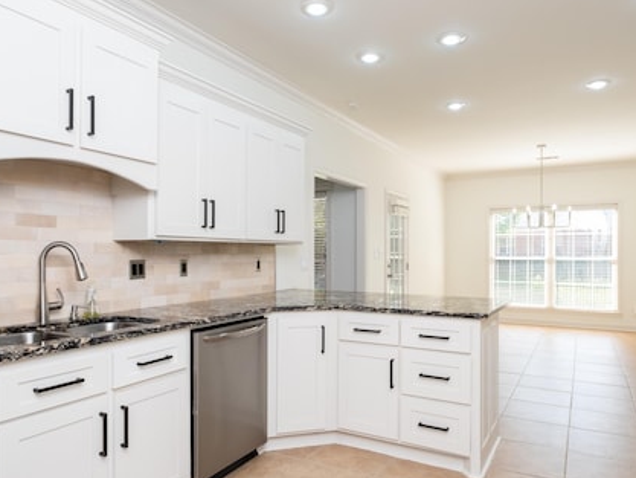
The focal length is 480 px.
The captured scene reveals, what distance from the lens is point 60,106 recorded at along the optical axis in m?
2.10

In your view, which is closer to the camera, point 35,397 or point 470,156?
point 35,397

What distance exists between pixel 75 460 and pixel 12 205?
1184mm

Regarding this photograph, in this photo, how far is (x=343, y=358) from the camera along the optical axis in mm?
3071

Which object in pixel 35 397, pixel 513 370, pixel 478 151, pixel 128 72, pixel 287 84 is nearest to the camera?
pixel 35 397

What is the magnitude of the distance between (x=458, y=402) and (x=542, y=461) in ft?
2.30

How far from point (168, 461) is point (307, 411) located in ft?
3.33

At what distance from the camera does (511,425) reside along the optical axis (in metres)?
3.42

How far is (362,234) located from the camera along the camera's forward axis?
548cm

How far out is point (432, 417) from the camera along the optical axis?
2.76m

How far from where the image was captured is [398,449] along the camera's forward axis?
9.59 feet

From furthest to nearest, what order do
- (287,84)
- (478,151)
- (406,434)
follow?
(478,151) > (287,84) > (406,434)

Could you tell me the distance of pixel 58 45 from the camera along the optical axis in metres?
2.10

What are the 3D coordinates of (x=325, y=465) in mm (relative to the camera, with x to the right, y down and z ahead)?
(47, 1346, 2811)

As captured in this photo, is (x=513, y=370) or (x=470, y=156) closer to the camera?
(x=513, y=370)

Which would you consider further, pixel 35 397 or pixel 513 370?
pixel 513 370

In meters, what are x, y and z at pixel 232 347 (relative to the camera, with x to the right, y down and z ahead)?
(-0.47, 0.60, 2.62)

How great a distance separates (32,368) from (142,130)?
1.28 meters

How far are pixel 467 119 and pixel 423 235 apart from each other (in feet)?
8.93

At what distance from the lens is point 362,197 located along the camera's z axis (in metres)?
5.52

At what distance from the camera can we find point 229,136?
3111 mm

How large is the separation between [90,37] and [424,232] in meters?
6.18

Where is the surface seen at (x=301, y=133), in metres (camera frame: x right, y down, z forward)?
(-0.13, -0.85, 3.87)
